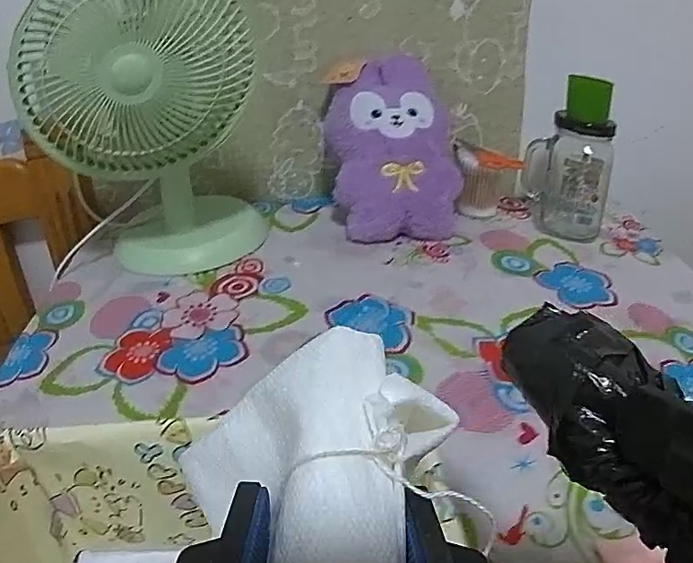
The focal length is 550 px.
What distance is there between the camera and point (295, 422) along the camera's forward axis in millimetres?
118

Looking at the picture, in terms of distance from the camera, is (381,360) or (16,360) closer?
(381,360)

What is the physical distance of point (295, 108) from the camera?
2.167ft

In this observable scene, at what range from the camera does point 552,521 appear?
0.284 metres

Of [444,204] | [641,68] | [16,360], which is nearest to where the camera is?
[16,360]

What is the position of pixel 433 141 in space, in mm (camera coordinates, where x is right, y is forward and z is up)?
(95, 587, 155)

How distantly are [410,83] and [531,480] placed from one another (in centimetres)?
46.2

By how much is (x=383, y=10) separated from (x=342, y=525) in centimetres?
63.6

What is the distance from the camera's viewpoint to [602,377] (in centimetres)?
13.2

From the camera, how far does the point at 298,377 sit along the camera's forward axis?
0.403 ft

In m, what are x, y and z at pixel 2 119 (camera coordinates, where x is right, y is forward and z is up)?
(-0.446, 0.605, 0.229)

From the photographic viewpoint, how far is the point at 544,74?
0.660 meters

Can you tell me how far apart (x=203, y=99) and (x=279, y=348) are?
8.65 inches

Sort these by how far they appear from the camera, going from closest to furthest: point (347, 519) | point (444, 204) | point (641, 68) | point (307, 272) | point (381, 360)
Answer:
1. point (347, 519)
2. point (381, 360)
3. point (307, 272)
4. point (444, 204)
5. point (641, 68)

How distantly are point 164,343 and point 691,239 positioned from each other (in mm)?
820

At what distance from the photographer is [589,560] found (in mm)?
258

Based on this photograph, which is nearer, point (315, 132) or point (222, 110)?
point (222, 110)

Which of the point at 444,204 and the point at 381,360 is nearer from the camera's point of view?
the point at 381,360

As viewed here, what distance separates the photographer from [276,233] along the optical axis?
0.621 m

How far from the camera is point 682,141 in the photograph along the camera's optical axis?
27.99 inches

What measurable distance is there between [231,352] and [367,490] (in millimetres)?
340

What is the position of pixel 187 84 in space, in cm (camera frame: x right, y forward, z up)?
(-12.8, 42.6, 16.6)

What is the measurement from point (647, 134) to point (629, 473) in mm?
743
